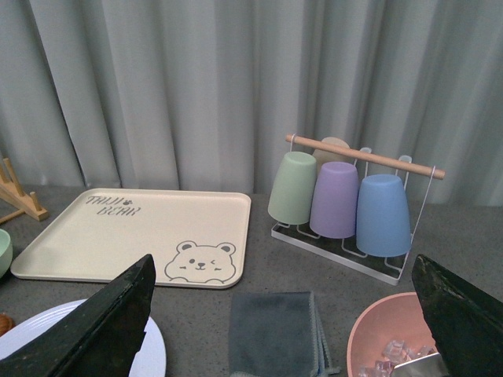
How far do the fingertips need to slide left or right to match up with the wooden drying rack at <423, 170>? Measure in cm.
Right: 23.7 centimeters.
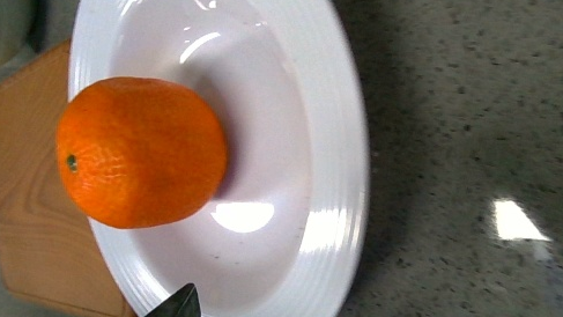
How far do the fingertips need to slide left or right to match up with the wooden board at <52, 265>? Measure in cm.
Left: 25.3 centimeters.
